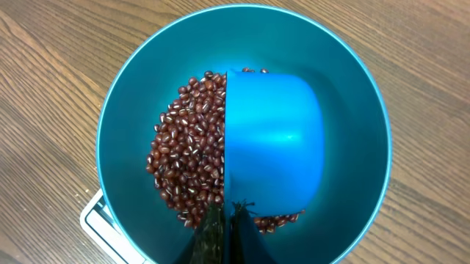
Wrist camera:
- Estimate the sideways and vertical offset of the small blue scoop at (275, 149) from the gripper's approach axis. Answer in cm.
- It's 1.8 cm right and 2.0 cm up in the gripper's frame.
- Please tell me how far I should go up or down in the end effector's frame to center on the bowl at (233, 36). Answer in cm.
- The gripper's vertical error to the bowl at (233, 36), expressed in its own frame, is 6.2 cm up.
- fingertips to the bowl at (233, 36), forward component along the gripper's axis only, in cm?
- Around 11.1 cm forward.
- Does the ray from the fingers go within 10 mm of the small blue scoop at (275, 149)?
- Nope
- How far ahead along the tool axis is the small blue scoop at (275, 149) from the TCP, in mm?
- Estimated 20 mm.
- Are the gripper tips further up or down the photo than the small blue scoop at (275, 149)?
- In the photo, the gripper tips appear further down.
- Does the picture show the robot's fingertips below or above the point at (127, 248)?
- In the picture, the robot's fingertips are above the point at (127, 248).
